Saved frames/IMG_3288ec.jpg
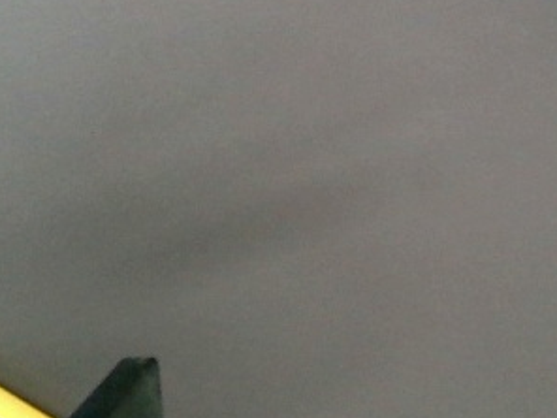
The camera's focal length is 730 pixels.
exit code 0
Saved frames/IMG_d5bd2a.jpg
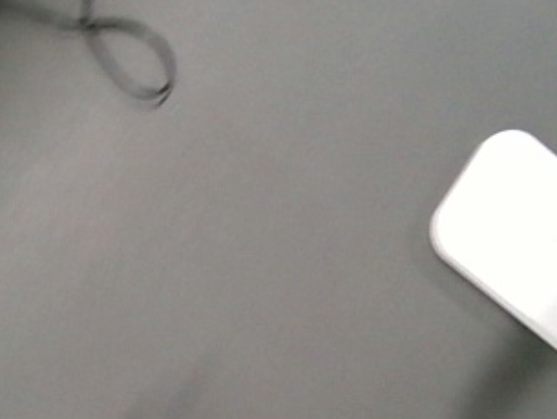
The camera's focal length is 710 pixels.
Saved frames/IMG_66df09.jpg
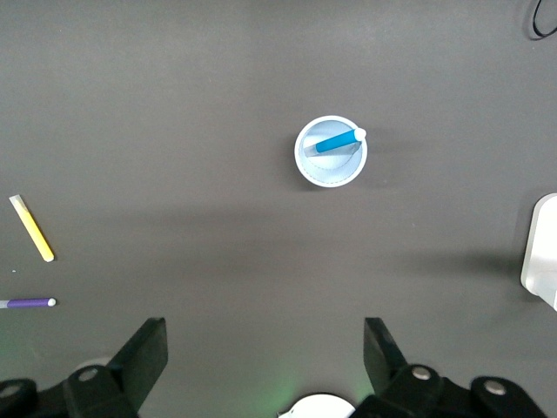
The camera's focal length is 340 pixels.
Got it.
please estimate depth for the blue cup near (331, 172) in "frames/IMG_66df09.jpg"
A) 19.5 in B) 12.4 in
A

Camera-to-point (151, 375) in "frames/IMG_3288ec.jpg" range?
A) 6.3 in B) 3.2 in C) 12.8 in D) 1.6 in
A

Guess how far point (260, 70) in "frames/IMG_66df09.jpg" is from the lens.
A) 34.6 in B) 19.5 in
B

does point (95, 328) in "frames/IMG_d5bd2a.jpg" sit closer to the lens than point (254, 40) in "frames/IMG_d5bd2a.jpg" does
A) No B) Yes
B

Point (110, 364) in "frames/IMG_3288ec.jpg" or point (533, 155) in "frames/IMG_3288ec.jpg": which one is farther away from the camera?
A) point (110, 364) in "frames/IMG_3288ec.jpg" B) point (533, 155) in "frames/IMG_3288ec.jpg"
A

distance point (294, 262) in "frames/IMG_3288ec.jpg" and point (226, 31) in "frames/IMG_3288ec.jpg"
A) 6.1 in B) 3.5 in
A

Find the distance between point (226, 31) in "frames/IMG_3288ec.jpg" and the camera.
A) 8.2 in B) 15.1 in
B

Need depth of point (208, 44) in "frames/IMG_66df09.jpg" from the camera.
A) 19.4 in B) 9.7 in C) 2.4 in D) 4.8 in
A

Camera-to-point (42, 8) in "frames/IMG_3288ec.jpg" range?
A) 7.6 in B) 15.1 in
B

